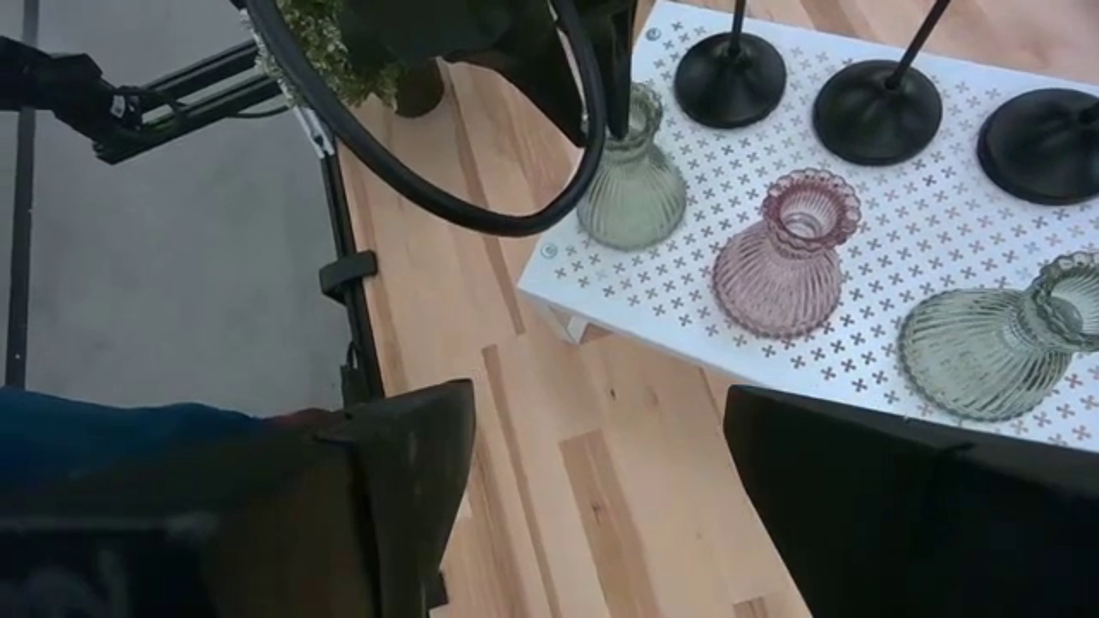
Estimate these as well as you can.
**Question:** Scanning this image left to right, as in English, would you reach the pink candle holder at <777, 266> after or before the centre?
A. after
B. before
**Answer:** A

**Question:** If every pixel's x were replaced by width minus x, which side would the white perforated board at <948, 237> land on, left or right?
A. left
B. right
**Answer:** A

